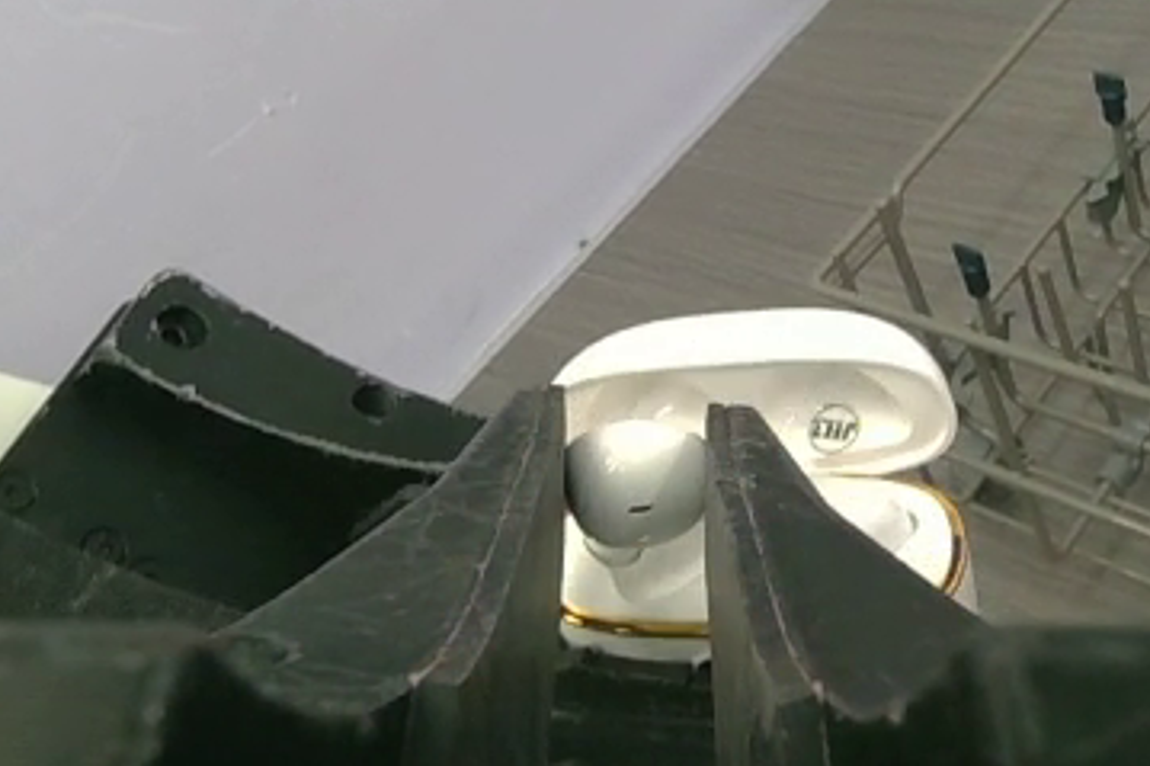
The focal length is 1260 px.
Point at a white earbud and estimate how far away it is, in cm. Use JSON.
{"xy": [632, 469], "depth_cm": 14.5}
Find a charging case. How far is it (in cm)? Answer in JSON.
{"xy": [847, 386], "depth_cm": 15.3}
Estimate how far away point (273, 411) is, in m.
0.187
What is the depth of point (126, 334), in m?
0.185
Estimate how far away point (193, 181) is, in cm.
65.6
